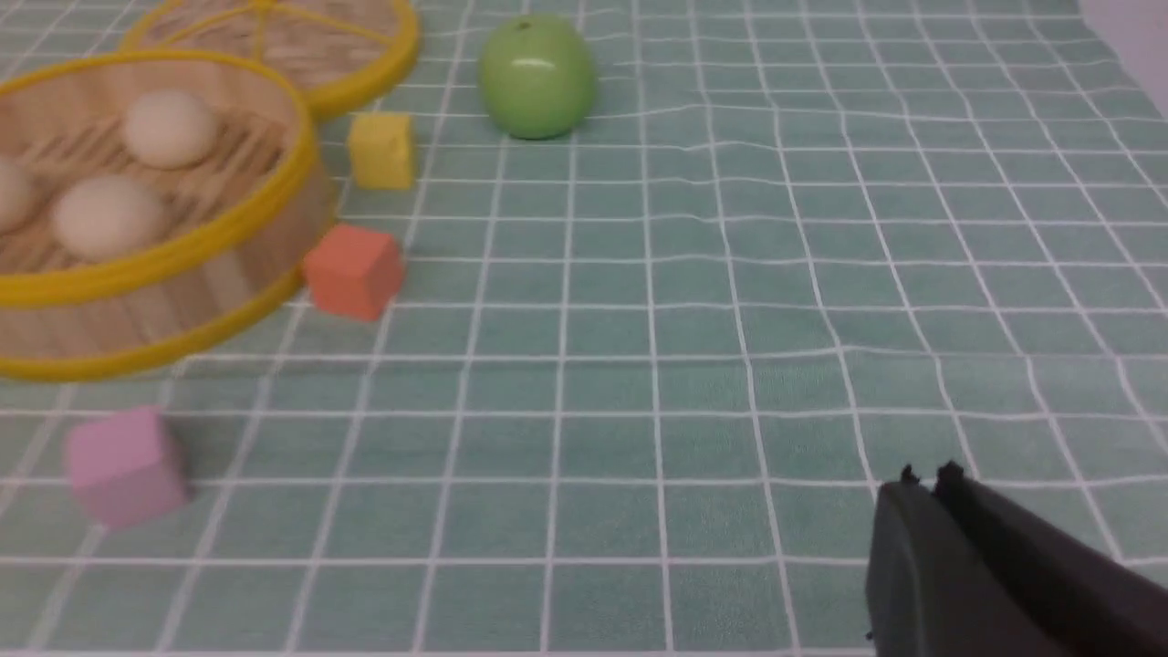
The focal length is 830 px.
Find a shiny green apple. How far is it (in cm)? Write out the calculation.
Position in the image: (537, 69)
Endpoints: (482, 94), (592, 58)
Span in pixels = √((592 − 482)² + (94 − 58)²) = 116 px
Actual span ≈ 7.8 cm
Distance = focal length × actual span / span in pixels = 830 × 7.8 / 116 = 55.8 cm
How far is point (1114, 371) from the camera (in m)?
0.393
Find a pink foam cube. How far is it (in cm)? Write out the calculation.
Position in the image: (123, 457)
Endpoints: (108, 416), (142, 521)
Span in pixels = √((142 − 108)² + (521 − 416)²) = 110 px
Actual span ≈ 4.8 cm
Distance = focal length × actual span / span in pixels = 830 × 4.8 / 110 = 36.2 cm
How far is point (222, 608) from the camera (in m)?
0.327
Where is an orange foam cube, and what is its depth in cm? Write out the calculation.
Position in the image: (354, 267)
Endpoints: (304, 260), (400, 283)
Span in pixels = √((400 − 304)² + (283 − 260)²) = 99 px
Actual span ≈ 5.3 cm
Distance = focal length × actual span / span in pixels = 830 × 5.3 / 99 = 44.4 cm
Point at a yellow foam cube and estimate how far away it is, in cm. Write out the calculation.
Position in the image: (379, 130)
Endpoints: (380, 112), (380, 188)
Span in pixels = 188 − 112 = 76 px
Actual span ≈ 5.0 cm
Distance = focal length × actual span / span in pixels = 830 × 5.0 / 76 = 54.6 cm
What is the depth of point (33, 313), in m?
0.376
